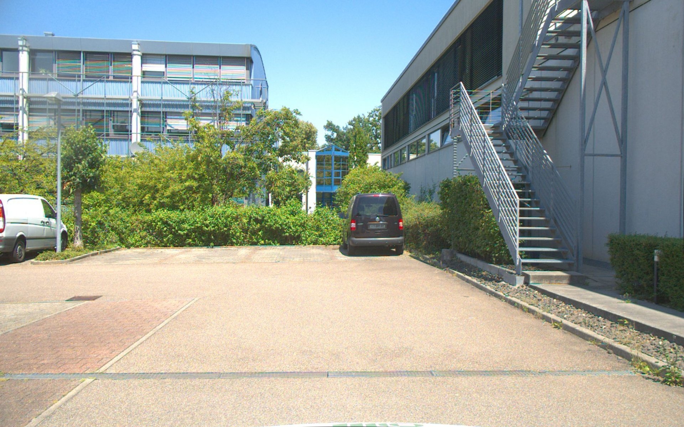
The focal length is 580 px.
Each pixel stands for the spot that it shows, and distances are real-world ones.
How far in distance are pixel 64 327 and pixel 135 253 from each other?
12.1 metres

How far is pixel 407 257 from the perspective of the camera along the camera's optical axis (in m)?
16.7

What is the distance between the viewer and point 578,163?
13.4 metres

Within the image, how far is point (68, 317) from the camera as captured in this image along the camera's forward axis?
28.1ft

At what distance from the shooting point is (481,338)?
6.91 m

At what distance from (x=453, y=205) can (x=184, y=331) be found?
9022mm

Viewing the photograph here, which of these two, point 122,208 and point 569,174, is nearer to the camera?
point 569,174

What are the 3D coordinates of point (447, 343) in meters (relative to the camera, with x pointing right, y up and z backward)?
(1.15, -1.46, -6.61)

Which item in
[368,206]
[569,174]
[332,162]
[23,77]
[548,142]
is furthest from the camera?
[332,162]

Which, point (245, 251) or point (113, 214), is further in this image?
point (113, 214)

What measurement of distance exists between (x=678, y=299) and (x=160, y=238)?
58.4 feet

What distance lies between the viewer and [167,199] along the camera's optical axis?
853 inches

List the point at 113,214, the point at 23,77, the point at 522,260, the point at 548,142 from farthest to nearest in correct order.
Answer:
the point at 23,77, the point at 113,214, the point at 548,142, the point at 522,260

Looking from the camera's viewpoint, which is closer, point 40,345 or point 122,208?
point 40,345

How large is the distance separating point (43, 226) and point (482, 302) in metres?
14.4

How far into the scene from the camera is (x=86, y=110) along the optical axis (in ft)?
105

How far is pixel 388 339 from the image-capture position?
6.93 metres

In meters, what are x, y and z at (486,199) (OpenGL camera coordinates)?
(3.03, 0.21, -12.58)

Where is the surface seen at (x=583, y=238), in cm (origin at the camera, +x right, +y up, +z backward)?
(528, -61, -1289)

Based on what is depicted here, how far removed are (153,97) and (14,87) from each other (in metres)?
7.53

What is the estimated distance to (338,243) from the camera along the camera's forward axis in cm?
2148

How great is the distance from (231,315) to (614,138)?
8.22m

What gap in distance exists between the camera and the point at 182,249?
20.9 metres
